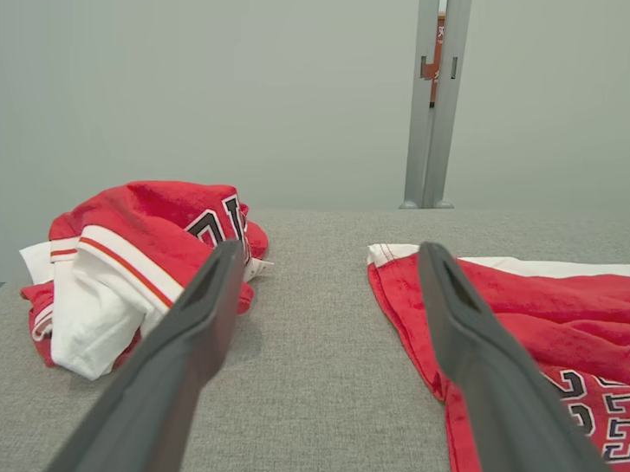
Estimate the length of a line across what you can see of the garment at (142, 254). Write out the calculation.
Real span ~ 16.2 cm
Opposite edges: (29, 329), (237, 193)
Span in pixels = sqrt((237 - 29)**2 + (329 - 193)**2) = 249 px
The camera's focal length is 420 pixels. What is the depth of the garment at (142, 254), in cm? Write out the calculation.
Depth = focal length * real span / span in pixels = 420 * 16.2 / 249 = 27.3 cm
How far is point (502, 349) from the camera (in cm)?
7.4
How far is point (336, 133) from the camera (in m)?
0.750
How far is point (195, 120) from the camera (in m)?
0.733
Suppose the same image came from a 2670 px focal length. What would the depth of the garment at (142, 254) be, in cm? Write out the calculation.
Depth = focal length * real span / span in pixels = 2670 * 16.2 / 249 = 173.7 cm
